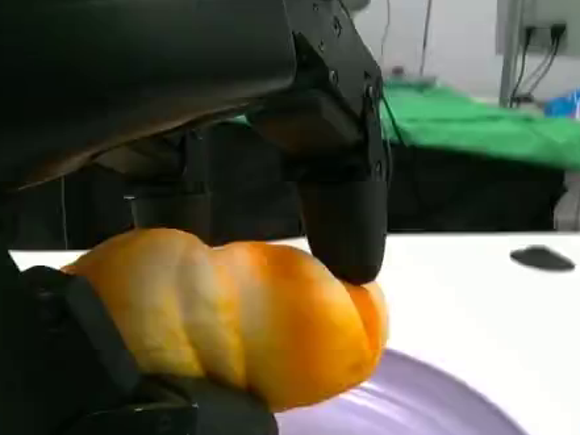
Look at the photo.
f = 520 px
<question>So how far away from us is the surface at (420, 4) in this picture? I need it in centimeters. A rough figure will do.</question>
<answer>200 centimeters</answer>
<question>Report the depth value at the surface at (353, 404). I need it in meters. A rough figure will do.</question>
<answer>0.26 meters</answer>
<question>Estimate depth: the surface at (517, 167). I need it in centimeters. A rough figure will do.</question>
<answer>79 centimeters</answer>
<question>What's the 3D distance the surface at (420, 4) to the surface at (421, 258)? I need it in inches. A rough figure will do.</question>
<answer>70 inches</answer>
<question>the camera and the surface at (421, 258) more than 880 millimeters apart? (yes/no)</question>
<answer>No</answer>
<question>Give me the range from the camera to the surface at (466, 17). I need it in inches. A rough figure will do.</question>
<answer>80 inches</answer>
